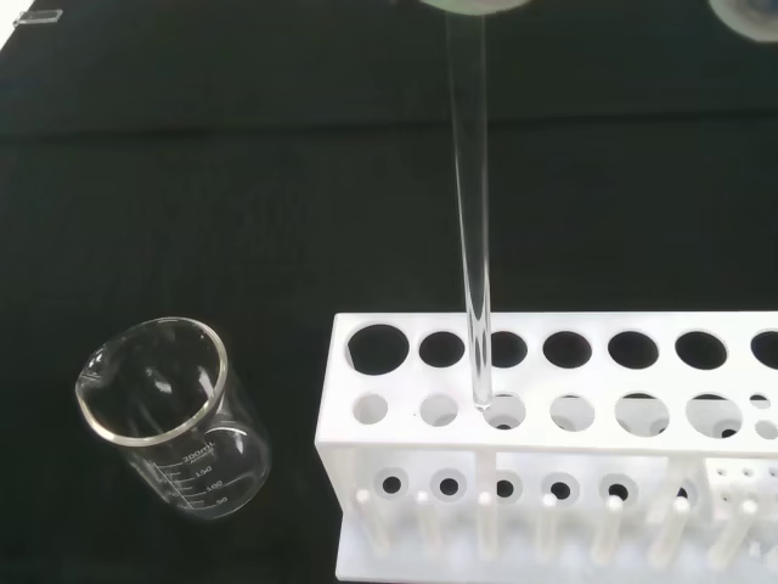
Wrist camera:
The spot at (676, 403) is 8.8 centimeters above the table.
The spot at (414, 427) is 8.9 centimeters above the table.
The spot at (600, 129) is 0.0 centimeters above the table.
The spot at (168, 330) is 9.2 centimeters above the table.
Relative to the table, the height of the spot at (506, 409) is 8.0 centimeters.
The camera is 37.9 centimeters above the table.
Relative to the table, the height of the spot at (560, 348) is 7.5 centimeters.
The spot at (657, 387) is 8.8 centimeters above the table.
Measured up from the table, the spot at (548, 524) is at 4.9 centimeters.
